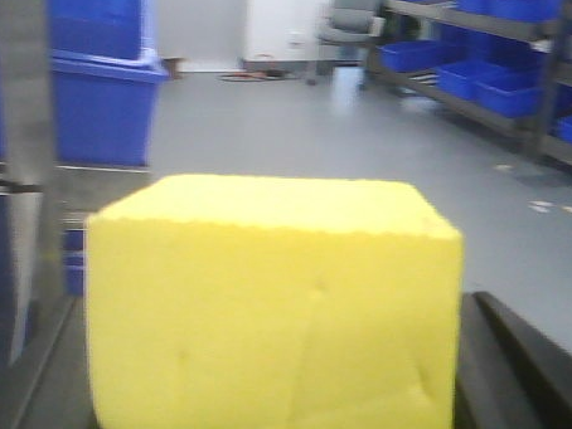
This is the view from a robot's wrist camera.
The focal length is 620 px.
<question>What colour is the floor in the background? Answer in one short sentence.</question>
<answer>The floor is grey.</answer>
<question>What distance separates the yellow foam block seen at (272, 302) from the camera (m)?</question>
<answer>About 0.080 m</answer>
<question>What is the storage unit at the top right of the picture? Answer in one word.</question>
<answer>Shelves</answer>
<question>Please give distance of the yellow foam block seen at (272, 302) from the point at (495, 282). Measure in m.</question>
<answer>About 2.392 m</answer>
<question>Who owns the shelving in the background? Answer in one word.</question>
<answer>Unknown</answer>
<question>Compute the depth of the point at (51, 222) in camera coordinates. Measure in m.</question>
<answer>About 0.743 m</answer>
